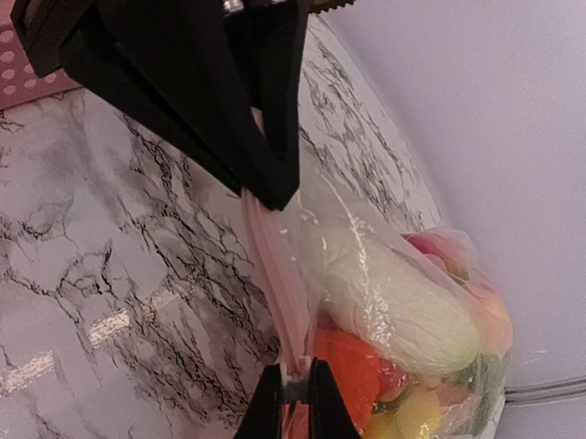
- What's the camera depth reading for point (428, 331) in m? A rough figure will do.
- Maybe 0.13 m.
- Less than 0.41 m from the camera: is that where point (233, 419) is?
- yes
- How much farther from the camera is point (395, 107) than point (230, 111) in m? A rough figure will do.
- 0.43 m.
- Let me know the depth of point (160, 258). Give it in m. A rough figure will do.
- Around 0.19 m.
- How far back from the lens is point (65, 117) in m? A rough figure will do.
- 0.18 m.
